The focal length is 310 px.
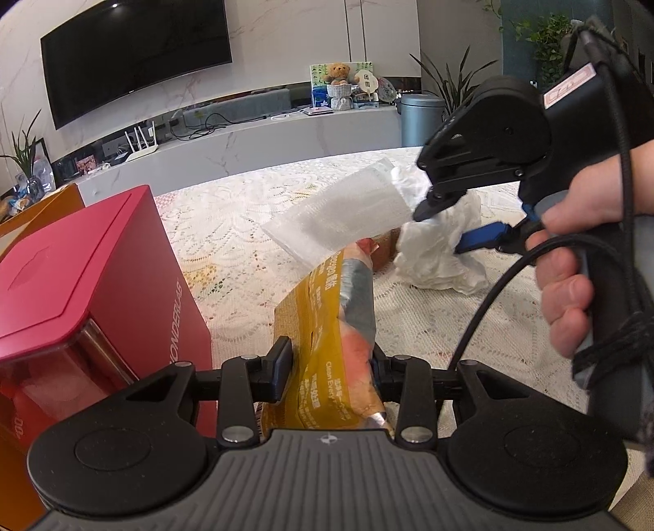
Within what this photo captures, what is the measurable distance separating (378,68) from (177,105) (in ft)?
3.93

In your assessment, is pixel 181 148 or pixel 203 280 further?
pixel 181 148

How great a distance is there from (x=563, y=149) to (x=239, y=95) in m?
1.78

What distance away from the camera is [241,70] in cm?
136.8

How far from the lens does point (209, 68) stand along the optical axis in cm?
130.4

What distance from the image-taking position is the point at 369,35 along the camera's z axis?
1.38 meters

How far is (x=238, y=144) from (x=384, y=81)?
3.127 ft

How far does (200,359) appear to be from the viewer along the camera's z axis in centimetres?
16.9

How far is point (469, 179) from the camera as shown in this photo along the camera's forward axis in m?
0.15

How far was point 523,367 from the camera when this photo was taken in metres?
0.16

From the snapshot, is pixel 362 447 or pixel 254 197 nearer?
pixel 362 447

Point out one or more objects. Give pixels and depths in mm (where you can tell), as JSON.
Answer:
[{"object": "clear bubble-wrap pouch", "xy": [338, 212]}, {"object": "yellow snack bag", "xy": [327, 326]}, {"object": "red box", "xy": [94, 286], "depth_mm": 72}]

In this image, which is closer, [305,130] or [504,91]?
[504,91]

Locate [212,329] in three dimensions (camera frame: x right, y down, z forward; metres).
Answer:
(-0.089, 0.043, 0.219)

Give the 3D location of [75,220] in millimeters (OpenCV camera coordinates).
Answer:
(-135, -28, 119)

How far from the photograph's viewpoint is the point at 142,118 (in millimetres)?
1352

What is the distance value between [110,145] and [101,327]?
1.95 meters

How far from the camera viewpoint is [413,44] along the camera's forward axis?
1.45m
